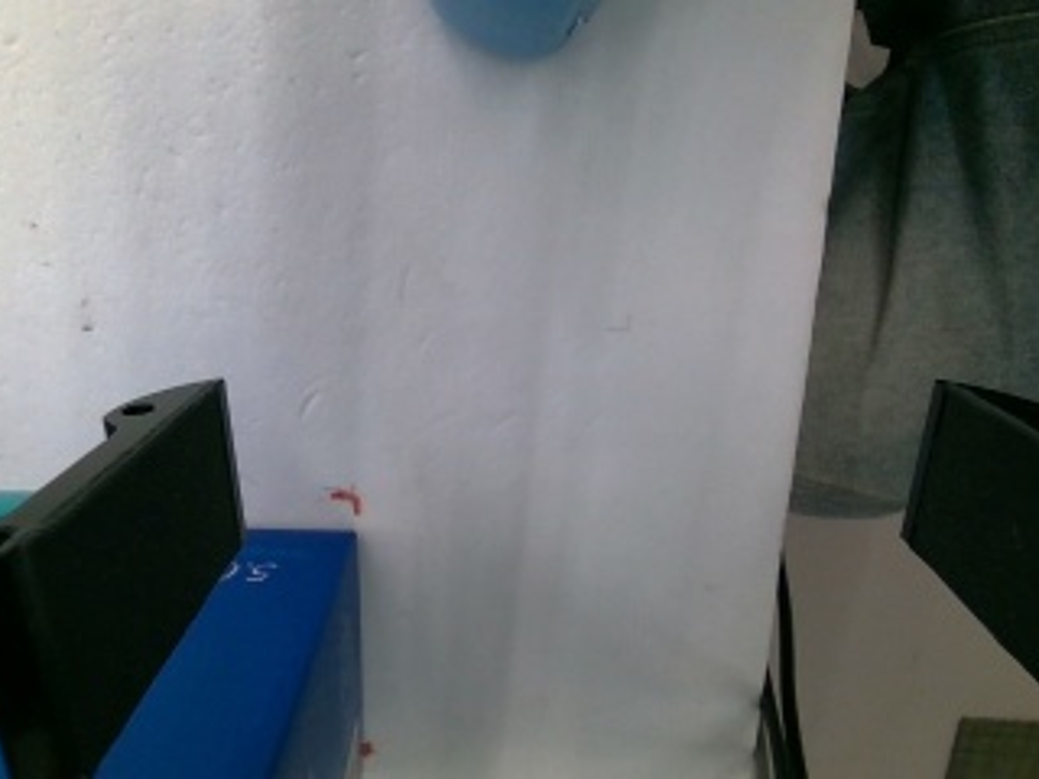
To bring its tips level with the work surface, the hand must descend 104 mm.
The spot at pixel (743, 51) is 0 mm above the work surface.
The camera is 211 mm above the work surface.
